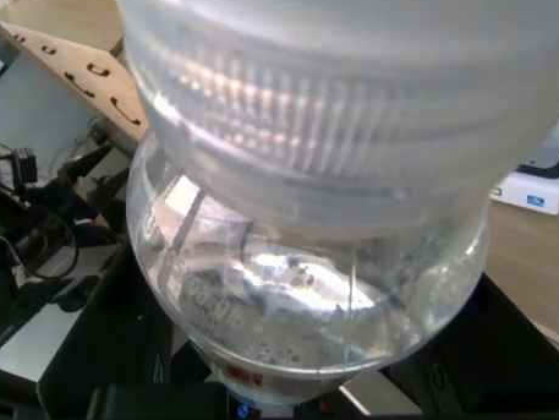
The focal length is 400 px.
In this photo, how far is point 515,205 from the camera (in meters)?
0.48

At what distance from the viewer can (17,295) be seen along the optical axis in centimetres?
58.0

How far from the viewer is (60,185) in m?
0.59

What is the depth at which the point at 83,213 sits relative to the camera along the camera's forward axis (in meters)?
0.61

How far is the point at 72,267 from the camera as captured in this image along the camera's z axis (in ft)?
1.97

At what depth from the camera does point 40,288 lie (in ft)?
1.94
